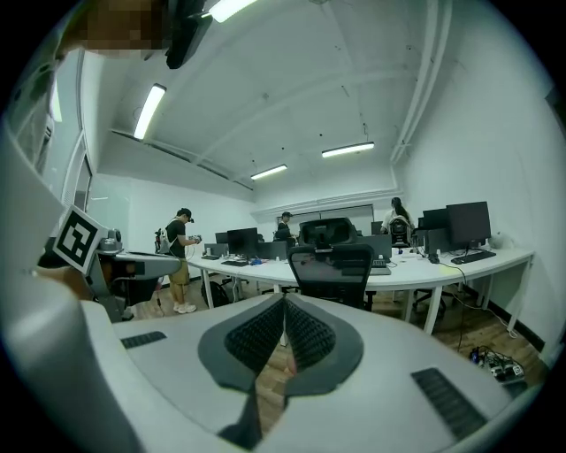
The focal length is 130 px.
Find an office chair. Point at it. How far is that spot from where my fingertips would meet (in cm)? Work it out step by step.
Where the fingertips would meet: pixel (275, 288), depth ≈ 10.7 cm
Office chair: pixel (335, 268), depth ≈ 71.6 cm
Ahead = object depth − fingertip depth = 71.6 − 10.7 = 60.9 cm
Right of the fingertips ≈ 30.1 cm
Down from the fingertips ≈ 19.0 cm
Total distance = √(ahead² + right² + down²) = √(60.9² + 30.1² + 19.0²) = 70.5 cm
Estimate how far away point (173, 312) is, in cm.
148.5
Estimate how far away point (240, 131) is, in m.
2.485
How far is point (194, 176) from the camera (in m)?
3.427
